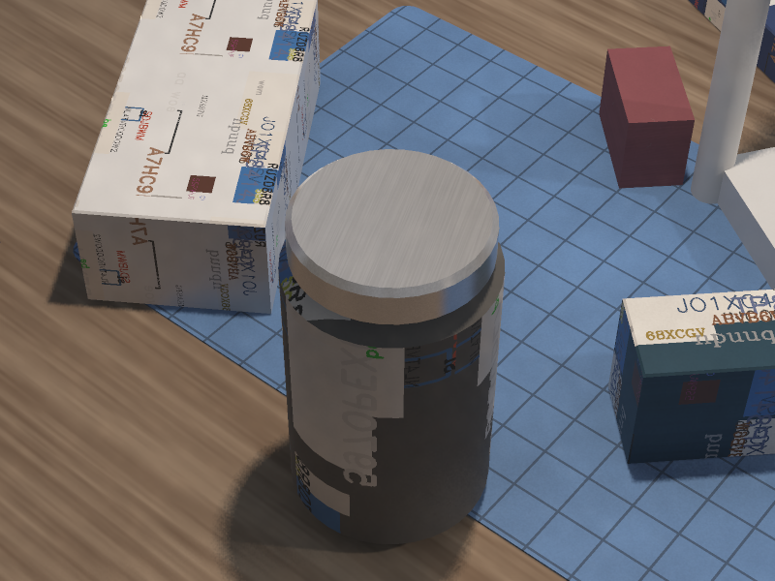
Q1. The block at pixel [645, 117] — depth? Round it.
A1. 63 centimeters.

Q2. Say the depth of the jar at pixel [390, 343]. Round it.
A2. 45 centimeters.

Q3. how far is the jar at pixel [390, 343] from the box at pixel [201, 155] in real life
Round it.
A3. 17 centimeters.

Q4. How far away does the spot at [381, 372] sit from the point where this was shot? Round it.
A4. 46 centimeters.

